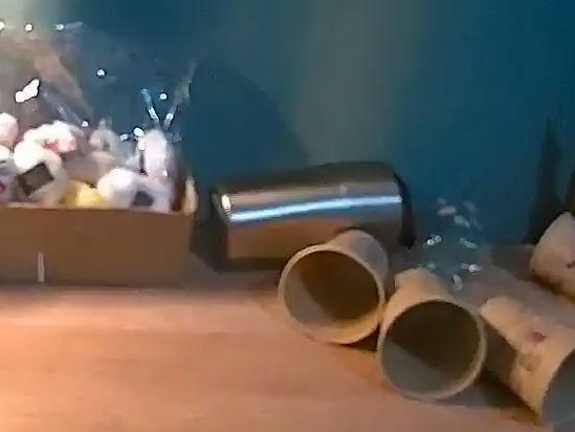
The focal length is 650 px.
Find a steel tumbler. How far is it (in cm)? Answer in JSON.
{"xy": [312, 215], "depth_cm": 50.7}
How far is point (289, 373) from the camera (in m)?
0.416
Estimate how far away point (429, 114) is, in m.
0.585
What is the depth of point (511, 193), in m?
0.662
